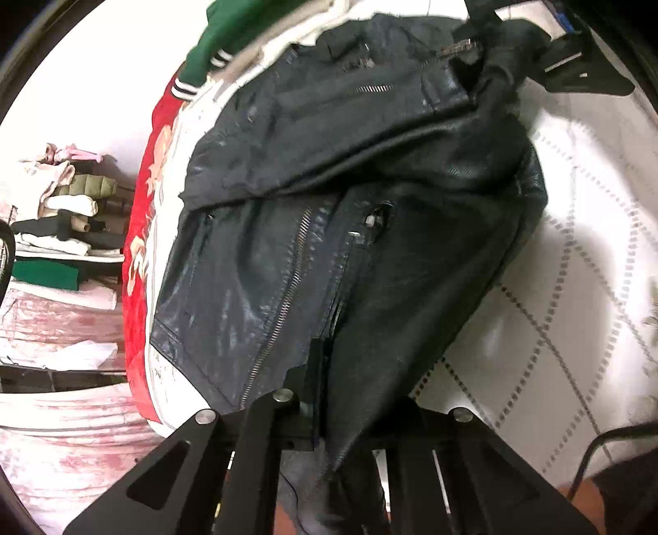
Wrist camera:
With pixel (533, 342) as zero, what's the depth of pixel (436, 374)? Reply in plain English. The gap is 34 mm.
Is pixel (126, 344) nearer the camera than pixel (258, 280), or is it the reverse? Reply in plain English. Pretty sure it's pixel (258, 280).
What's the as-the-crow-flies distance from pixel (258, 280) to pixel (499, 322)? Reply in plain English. 203 mm or so.
